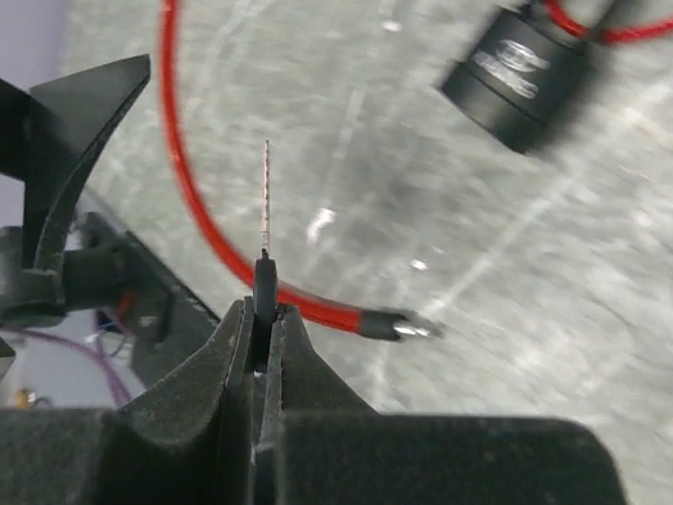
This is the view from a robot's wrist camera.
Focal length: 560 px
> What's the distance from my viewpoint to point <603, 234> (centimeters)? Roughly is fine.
The camera sees point <603, 234> at a depth of 26 centimeters.
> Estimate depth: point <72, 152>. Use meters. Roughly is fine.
In this image, the depth of point <72, 152> is roughly 0.27 meters.
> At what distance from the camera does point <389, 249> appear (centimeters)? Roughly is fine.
Measured from the camera, point <389, 249> is 34 centimeters away.
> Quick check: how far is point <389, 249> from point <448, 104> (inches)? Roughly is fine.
From point <389, 249> to point <448, 104> it is 4 inches.
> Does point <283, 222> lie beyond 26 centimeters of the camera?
Yes
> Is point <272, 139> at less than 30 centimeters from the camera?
No
